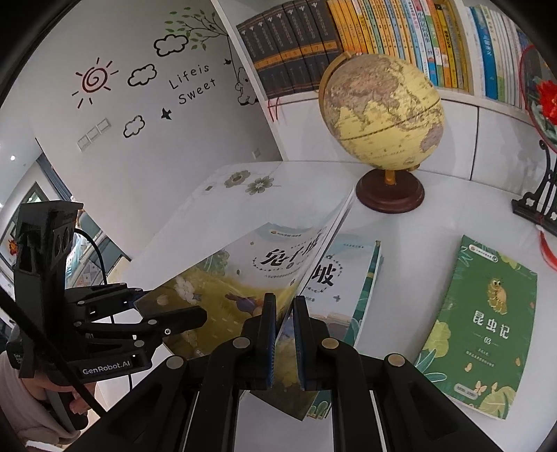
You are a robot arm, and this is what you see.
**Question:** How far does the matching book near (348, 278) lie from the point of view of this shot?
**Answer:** 23.9cm

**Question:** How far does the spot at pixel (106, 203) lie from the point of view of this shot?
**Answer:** 102.8cm

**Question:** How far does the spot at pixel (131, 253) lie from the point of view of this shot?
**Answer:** 125.8cm

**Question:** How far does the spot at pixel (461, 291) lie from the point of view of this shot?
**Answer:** 19.7cm

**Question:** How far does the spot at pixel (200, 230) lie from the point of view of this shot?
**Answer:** 50.1cm

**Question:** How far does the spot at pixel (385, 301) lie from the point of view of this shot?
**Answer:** 24.9cm

